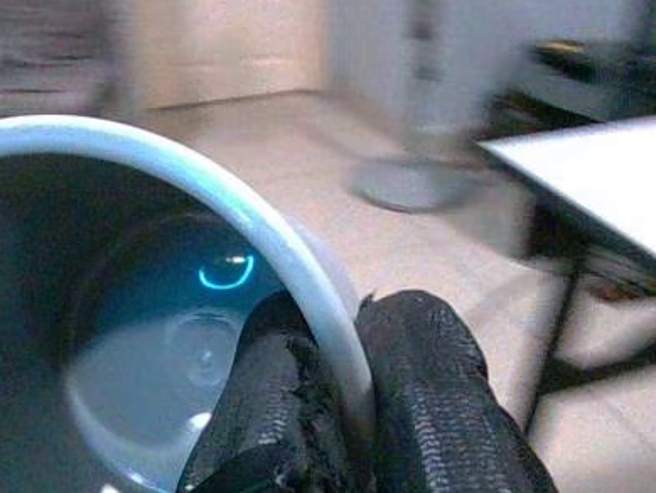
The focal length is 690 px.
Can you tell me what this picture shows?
A blurry close-up of two black gripper fingers on either side of the rim of an open round container, with a tiled floor and the edge of a white table behind.
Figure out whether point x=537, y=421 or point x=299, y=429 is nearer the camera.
point x=299, y=429
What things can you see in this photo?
A pale-rimmed round container, two dark gripper fingers, a white tabletop with dark legs, a grey round object on the floor, and a light tiled floor.
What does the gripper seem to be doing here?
Holding a round container by its rim
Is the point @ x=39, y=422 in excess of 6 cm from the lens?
yep
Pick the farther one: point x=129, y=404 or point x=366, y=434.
point x=129, y=404
